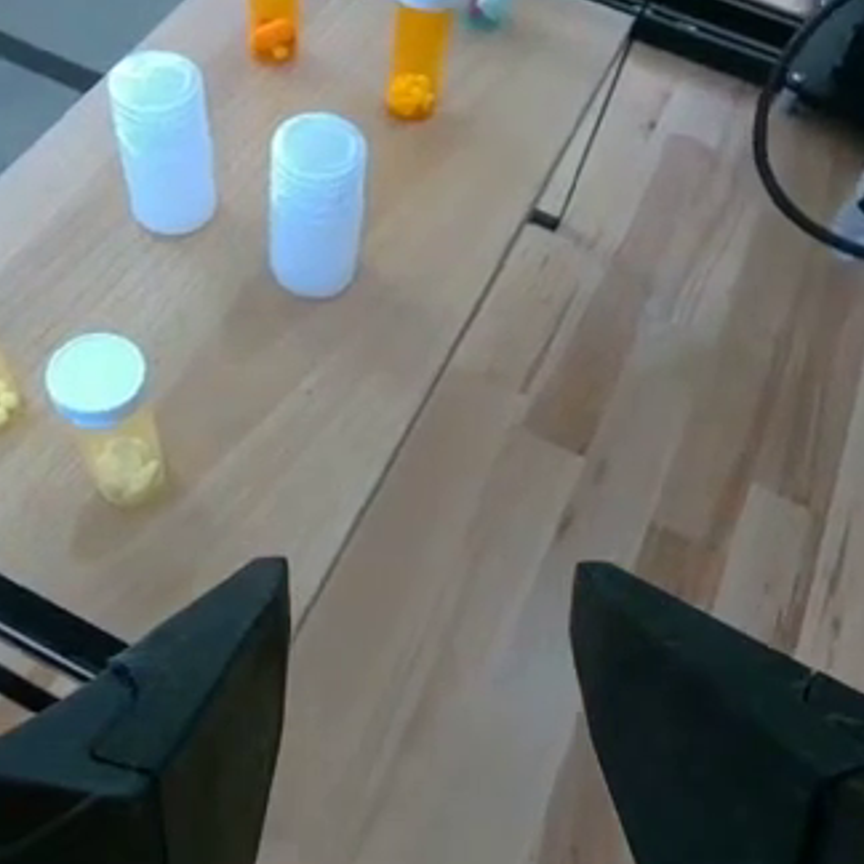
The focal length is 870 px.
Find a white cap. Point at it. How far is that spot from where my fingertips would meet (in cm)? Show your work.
Where the fingertips would meet: pixel (448, 603), depth ≈ 11.0 cm
White cap: pixel (100, 369), depth ≈ 23.2 cm
Forward = object depth - fingertip depth = 23.2 - 11.0 = 12.2 cm
Right of the fingertips ≈ -8.2 cm
Down from the fingertips ≈ -4.1 cm
Straight-line distance = √(forward² + right² + down²) = √(12.2² + (-8.2)² + (-4.1)²) = 15.3 cm
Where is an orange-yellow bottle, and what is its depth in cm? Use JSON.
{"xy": [420, 46], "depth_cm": 35.5}
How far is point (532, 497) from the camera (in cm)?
46.1
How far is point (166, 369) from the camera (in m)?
0.31
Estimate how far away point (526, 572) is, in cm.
43.9
